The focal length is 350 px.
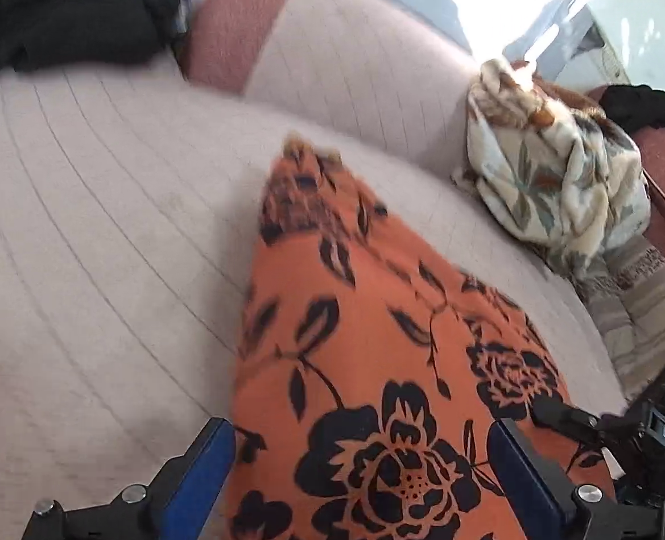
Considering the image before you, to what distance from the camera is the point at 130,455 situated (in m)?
0.108

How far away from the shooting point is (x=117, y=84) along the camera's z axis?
10.17 inches

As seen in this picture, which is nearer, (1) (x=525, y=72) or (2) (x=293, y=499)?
(2) (x=293, y=499)

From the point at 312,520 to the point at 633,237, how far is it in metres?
0.907

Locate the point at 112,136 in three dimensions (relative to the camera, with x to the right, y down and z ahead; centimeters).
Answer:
(-17.0, -11.1, 21.9)

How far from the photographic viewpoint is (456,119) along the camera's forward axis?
1.644 feet

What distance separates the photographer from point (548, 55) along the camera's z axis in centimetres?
56.6

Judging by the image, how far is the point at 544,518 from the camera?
0.183 ft

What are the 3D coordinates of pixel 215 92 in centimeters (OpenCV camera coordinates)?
(-14.2, -21.9, 36.7)

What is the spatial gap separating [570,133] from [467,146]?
7.03 inches

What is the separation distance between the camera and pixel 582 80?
0.742 m

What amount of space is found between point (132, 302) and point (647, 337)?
0.797 metres

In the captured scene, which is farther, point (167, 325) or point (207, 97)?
point (207, 97)

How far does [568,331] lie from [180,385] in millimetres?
532

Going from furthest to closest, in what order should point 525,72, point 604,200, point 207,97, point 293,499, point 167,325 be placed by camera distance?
point 525,72
point 604,200
point 207,97
point 167,325
point 293,499

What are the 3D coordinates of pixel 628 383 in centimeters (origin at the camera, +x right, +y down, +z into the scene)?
(56.8, 19.2, 46.5)

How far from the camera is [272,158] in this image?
313 mm

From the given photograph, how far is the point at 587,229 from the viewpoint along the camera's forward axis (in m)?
0.452

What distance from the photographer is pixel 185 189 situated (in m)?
0.226

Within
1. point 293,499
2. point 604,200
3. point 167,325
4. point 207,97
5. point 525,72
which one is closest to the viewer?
point 293,499

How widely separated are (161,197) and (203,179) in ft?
0.137
